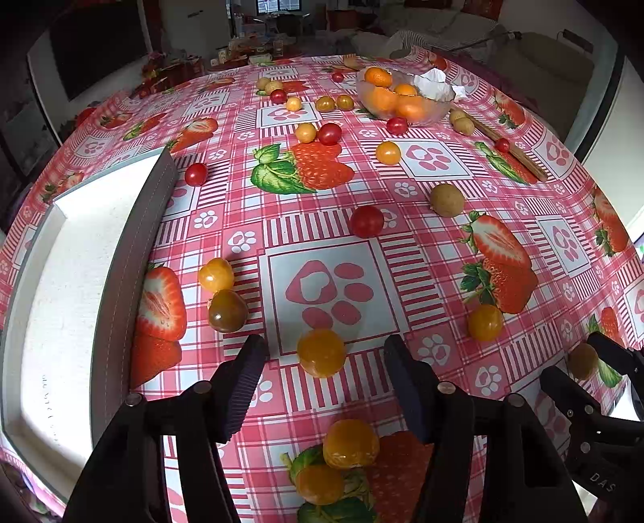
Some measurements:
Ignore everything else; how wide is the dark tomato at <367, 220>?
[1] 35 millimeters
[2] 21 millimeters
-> [2]
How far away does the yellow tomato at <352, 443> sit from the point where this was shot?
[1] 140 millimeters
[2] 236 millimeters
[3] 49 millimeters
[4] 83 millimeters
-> [4]
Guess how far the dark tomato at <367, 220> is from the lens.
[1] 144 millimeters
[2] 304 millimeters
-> [1]
